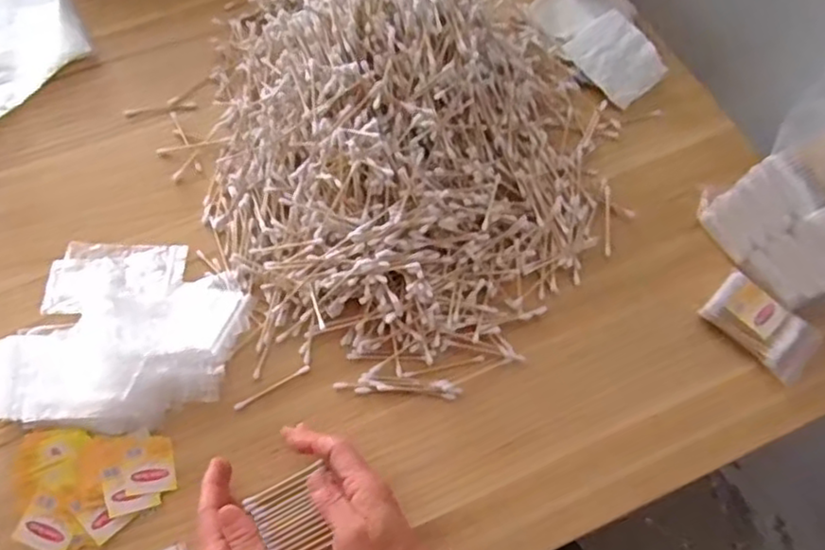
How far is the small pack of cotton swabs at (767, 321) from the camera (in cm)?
52.9
